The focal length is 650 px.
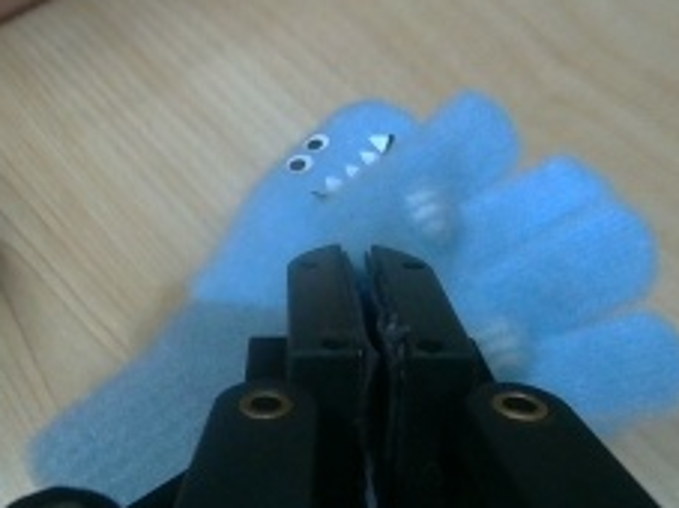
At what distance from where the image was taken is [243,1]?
25.0cm

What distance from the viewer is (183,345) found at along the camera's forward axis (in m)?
0.17

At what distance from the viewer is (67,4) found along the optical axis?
244 millimetres

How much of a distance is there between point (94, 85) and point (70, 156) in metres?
0.03

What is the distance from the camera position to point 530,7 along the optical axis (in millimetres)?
256

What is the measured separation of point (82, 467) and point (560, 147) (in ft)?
0.58

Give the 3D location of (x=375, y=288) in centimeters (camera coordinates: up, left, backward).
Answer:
(-0.6, -0.6, -10.8)

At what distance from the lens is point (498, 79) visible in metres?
0.24

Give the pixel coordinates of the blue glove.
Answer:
(495, 252)

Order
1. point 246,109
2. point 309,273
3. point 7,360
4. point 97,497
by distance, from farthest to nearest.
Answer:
point 246,109 → point 7,360 → point 309,273 → point 97,497

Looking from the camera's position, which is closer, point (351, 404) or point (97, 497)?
point (97, 497)

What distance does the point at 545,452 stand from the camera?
0.216ft

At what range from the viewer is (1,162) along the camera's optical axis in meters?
0.21

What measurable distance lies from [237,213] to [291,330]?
119 millimetres

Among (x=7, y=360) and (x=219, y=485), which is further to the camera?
(x=7, y=360)

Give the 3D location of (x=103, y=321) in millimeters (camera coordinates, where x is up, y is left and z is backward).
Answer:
(-19, 68, -181)

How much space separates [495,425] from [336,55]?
0.19 m

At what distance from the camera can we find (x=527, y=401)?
0.07 metres
